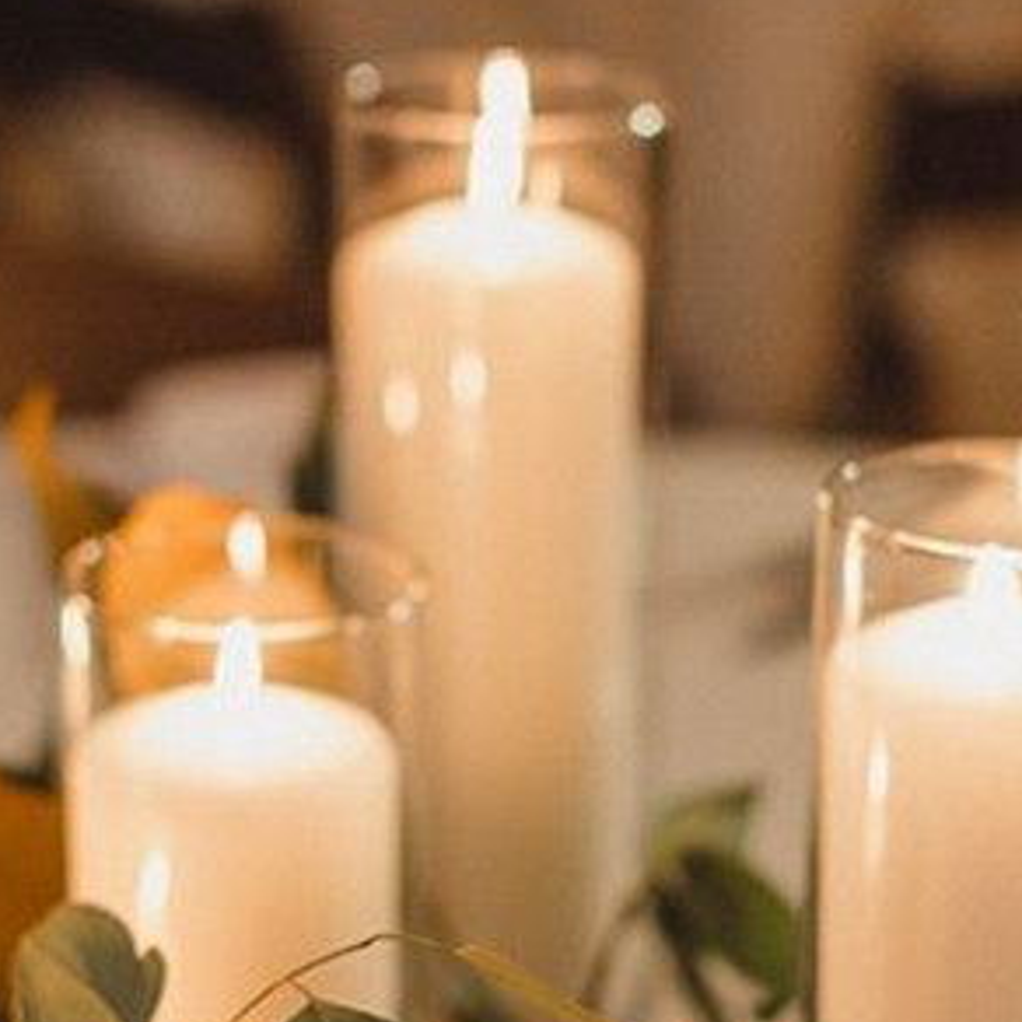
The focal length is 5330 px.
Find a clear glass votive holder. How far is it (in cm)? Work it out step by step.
Position in the image: (505, 456)
Edges: (477, 50), (547, 974)
Size in the image = sqrt((547 - 477)^2 + (974 - 50)^2) = 927 px
Physical size: about 24.3 cm
Distance from the camera = focal length * physical size / size in the image = 5330 * 24.3 / 927 = 139.7 cm
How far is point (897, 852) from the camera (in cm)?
120.0
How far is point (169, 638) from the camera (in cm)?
124.3
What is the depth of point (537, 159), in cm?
139.8
